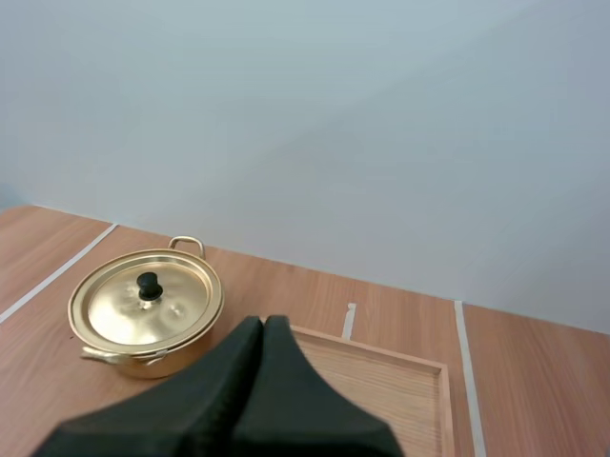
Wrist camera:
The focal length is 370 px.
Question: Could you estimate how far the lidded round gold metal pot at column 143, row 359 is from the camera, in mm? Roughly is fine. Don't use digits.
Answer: Three hundred eighty millimetres.

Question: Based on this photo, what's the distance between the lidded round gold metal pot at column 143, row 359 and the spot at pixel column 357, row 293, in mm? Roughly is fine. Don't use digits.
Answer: Three hundred twenty-three millimetres.

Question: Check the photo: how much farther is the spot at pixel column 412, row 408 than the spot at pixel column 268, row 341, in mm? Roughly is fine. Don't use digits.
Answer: Three hundred twenty-four millimetres.

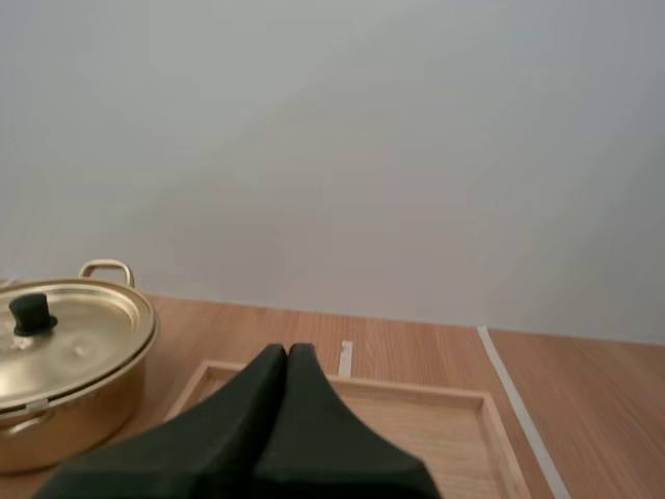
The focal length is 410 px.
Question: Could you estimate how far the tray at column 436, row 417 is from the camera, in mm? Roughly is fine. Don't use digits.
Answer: Three hundred forty-two millimetres.

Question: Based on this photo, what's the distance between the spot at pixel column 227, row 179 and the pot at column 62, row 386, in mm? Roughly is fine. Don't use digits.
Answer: Two hundred sixty-five millimetres.

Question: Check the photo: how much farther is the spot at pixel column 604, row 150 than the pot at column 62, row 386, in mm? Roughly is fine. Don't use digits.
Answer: One hundred fifty-one millimetres.

